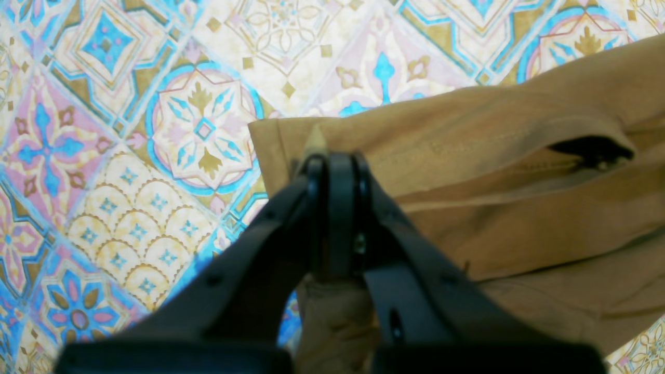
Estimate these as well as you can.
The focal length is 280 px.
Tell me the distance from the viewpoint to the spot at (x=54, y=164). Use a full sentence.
The distance between the lens and the spot at (x=54, y=164) is 0.207 metres.
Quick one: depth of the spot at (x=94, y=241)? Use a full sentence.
Measured from the camera, the spot at (x=94, y=241) is 0.211 metres away.
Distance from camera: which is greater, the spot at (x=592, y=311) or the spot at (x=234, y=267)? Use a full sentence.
Of the spot at (x=592, y=311) and the spot at (x=234, y=267), the more distant from the viewpoint is the spot at (x=592, y=311).
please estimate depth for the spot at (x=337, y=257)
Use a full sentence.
From the lens, the spot at (x=337, y=257) is about 0.101 metres away.
